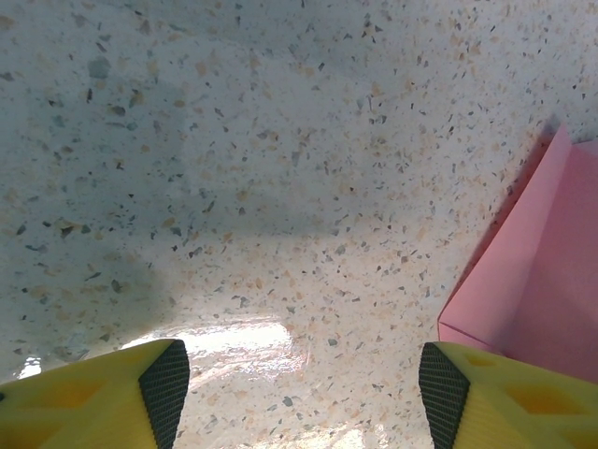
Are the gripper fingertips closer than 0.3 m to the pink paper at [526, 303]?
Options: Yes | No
Yes
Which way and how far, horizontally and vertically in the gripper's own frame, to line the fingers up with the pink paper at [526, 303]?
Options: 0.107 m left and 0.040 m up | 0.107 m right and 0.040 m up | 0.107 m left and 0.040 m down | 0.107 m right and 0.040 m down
0.107 m right and 0.040 m down
